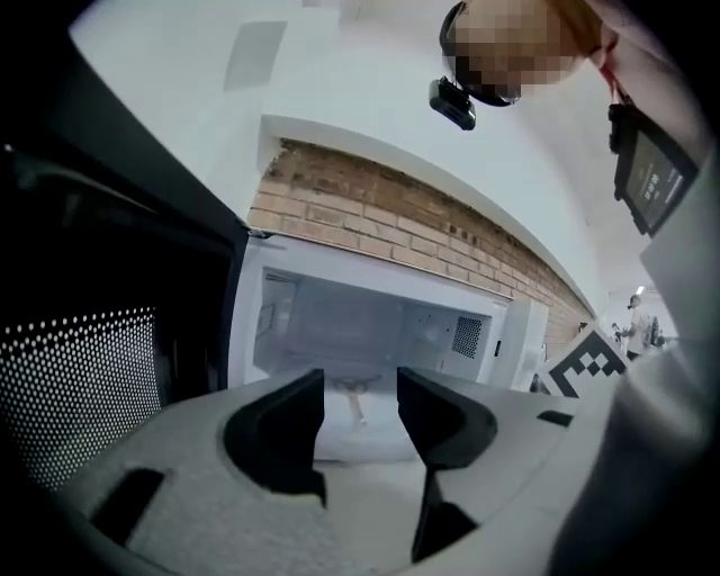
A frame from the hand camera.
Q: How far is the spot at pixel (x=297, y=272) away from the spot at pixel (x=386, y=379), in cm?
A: It's about 31.6 cm.
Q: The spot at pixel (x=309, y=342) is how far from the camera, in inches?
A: It's roughly 15.8 in from the lens.
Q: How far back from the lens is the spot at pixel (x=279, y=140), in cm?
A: 44.1 cm, roughly.
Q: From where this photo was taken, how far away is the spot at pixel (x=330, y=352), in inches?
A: Maybe 16.2 in.
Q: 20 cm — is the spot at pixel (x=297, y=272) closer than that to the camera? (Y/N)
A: Y
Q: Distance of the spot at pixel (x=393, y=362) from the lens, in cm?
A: It's about 41.8 cm away.
